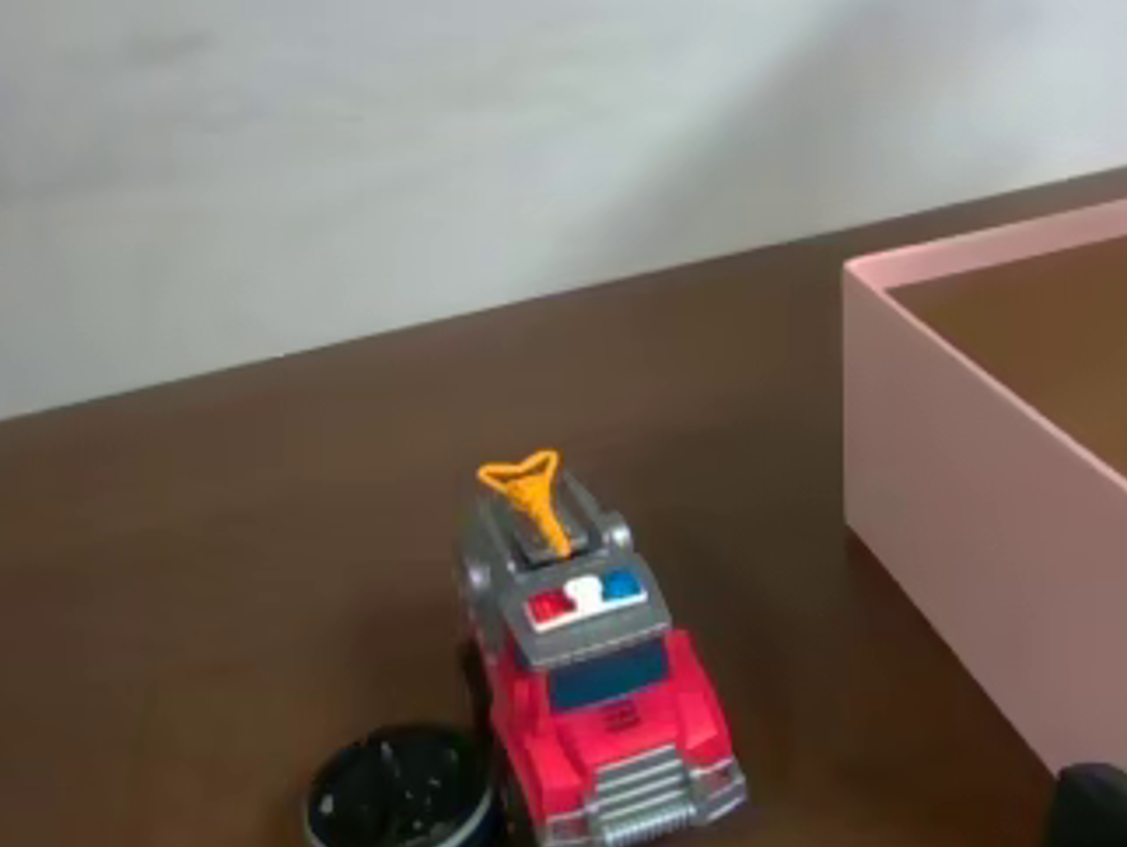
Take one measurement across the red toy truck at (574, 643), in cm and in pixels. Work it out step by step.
Actual size: about 11.2 cm
Edges: (513, 466), (643, 843)
Size in the image = sqrt((643 - 513)^2 + (843 - 466)^2) = 399 px
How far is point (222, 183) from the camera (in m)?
0.583
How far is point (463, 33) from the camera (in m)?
0.571
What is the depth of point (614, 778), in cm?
28.5
